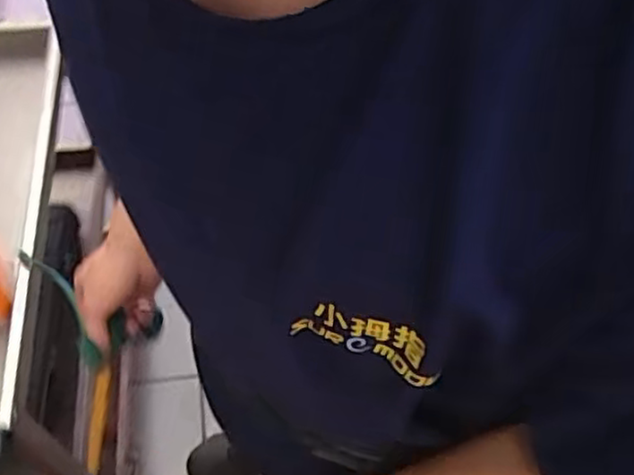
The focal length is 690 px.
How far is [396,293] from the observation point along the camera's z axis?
0.881ft

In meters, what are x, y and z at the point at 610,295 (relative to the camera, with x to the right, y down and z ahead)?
(0.095, 0.019, 0.233)

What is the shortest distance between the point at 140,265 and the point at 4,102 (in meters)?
0.649

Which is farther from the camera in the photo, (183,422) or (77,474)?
(183,422)

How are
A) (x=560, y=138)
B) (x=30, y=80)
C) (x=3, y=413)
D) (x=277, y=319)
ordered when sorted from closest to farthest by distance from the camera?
(x=560, y=138) < (x=277, y=319) < (x=3, y=413) < (x=30, y=80)

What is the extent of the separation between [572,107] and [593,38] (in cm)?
2.0

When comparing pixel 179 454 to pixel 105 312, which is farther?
pixel 179 454

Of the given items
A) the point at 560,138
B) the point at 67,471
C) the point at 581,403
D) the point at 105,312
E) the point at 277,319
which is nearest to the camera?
the point at 560,138

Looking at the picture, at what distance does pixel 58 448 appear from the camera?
1.076 metres

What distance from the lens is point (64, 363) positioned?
3.715 feet

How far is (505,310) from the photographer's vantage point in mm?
257

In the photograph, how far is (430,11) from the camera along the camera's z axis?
0.679 ft

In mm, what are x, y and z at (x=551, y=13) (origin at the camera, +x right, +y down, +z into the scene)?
(66, -63, 199)

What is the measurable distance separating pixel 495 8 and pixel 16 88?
45.72 inches

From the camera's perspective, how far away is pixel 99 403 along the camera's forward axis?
56.89 inches

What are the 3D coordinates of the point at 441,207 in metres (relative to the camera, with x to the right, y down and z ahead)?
(0.042, -0.010, 0.235)

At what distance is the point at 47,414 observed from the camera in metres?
1.069

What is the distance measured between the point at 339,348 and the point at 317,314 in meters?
0.024

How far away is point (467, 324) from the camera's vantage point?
268mm

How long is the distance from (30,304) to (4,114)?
43.6 centimetres

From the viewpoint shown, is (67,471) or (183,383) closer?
(67,471)

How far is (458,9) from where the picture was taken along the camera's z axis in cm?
20.5

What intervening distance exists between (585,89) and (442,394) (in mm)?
167
